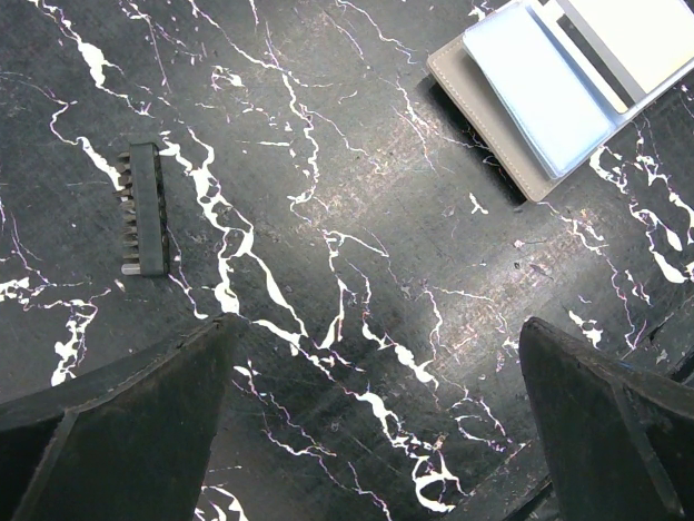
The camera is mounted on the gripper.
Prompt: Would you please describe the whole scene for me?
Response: A gripper's two dark fingers reach in from the lower corners over a surface with a veined pattern. A strip holding a row of small metal bits lies on the left, and an open card holder with cards in it is at the upper right.

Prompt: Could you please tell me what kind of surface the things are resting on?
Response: They are on a dark, marble-patterned surface with white veins.

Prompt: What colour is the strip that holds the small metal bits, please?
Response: Black or dark grey

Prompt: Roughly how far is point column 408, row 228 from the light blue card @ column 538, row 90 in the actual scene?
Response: Around 0.112 m.

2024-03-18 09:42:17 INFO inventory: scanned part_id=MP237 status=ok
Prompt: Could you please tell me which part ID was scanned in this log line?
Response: MP237

